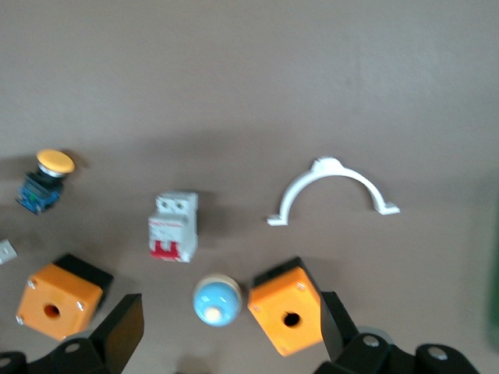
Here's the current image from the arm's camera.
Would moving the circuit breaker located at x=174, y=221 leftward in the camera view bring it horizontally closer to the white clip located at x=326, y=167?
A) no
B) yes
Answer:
A
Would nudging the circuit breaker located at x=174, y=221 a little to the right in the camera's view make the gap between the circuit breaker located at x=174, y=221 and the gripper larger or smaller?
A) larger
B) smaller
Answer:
B
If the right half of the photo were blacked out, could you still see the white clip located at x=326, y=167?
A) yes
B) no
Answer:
B
